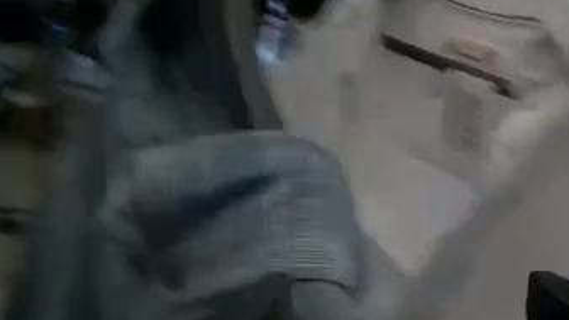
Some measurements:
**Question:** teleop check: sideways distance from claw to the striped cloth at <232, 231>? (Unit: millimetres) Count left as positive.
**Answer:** +48

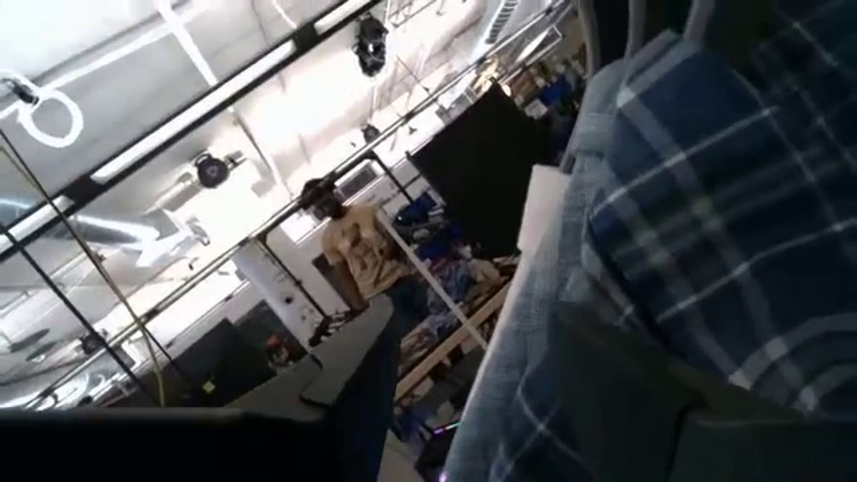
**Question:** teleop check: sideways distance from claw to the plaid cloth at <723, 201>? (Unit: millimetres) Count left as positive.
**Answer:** -76

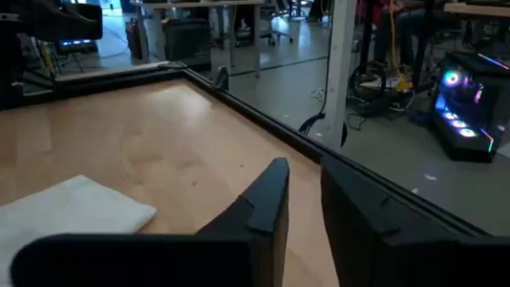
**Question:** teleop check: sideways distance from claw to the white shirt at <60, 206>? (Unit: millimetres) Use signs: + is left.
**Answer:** +254

